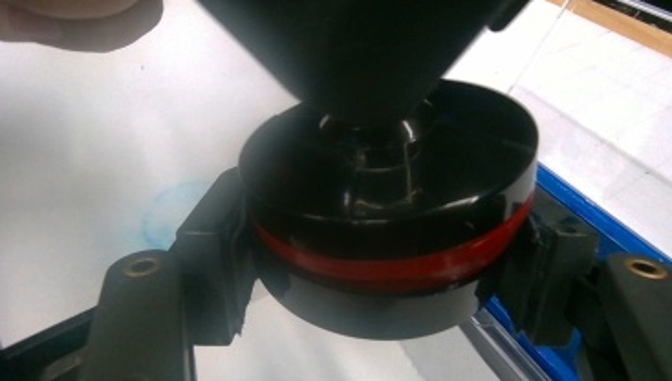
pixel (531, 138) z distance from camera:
8.1 cm
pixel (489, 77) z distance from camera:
29.3 cm
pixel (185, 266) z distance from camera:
7.3 cm
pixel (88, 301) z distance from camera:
16.5 cm
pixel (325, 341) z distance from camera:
15.7 cm
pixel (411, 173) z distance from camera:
7.4 cm
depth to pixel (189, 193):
20.7 cm
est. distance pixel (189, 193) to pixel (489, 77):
22.6 cm
